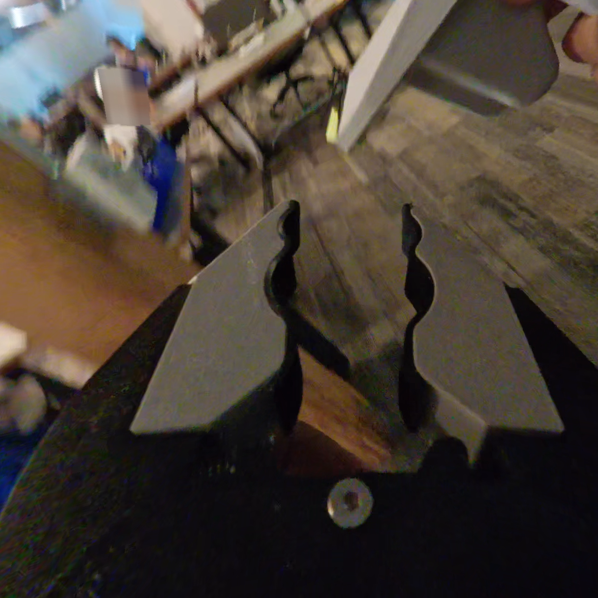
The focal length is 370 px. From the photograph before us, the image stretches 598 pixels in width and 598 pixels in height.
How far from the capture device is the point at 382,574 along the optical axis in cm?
4.8

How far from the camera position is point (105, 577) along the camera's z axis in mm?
53

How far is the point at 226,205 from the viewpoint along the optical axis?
2886 mm

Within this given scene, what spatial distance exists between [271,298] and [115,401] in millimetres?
36

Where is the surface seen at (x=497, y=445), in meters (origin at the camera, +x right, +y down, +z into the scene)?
(0.034, 0.024, 0.062)

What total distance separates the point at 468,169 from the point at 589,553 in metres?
1.922

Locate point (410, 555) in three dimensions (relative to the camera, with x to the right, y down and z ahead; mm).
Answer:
(14, 30, 49)

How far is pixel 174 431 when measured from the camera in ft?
0.230

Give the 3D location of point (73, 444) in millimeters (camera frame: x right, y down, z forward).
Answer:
(-35, 22, 71)

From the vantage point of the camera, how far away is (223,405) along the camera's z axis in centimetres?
7.2

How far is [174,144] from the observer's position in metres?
3.014

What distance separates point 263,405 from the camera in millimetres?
73

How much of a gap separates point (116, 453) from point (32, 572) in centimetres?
1.5

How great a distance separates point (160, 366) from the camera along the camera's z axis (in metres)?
0.081

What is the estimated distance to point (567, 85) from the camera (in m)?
1.569
